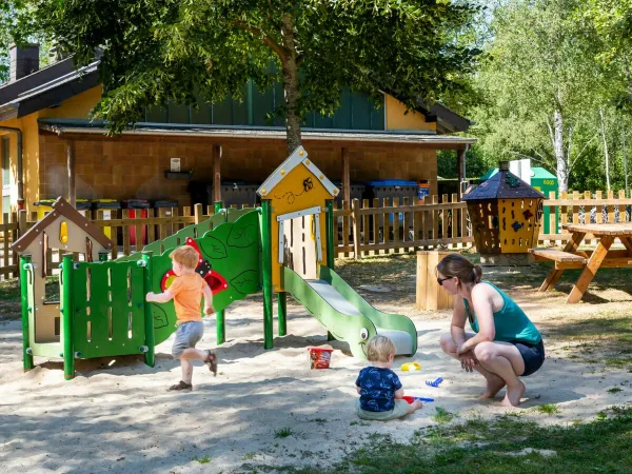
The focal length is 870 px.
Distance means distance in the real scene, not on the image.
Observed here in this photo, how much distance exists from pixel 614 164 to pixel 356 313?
4350cm

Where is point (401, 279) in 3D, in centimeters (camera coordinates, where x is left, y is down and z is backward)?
(-141, 70, -1432)

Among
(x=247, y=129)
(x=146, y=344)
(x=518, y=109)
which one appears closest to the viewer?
(x=146, y=344)

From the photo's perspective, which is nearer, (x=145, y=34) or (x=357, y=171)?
(x=145, y=34)

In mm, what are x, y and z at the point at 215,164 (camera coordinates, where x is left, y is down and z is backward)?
(2364, -1696, -20562)

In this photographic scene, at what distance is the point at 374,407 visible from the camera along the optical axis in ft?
19.0

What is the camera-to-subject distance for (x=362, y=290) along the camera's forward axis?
13.1 meters

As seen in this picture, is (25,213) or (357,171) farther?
(357,171)

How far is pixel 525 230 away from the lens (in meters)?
13.2

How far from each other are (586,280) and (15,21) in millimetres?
28040

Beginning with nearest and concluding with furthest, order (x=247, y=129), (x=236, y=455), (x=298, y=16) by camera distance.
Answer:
(x=236, y=455), (x=298, y=16), (x=247, y=129)

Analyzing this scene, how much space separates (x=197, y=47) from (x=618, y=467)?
9.75 m

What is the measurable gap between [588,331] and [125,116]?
8.83 metres

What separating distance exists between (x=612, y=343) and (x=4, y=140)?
59.8ft

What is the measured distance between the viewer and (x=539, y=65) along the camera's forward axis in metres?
37.5

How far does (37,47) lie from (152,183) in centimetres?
622

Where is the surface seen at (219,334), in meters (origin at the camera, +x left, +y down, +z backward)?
(0.99, 1.00, -9.01)

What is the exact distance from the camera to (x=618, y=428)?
5.29m

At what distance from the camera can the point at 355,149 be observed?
23.4 meters

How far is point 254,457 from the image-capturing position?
16.5 feet

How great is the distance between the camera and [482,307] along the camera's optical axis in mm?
5859

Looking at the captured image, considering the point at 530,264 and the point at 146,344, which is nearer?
the point at 146,344

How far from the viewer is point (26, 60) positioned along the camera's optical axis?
2398 centimetres
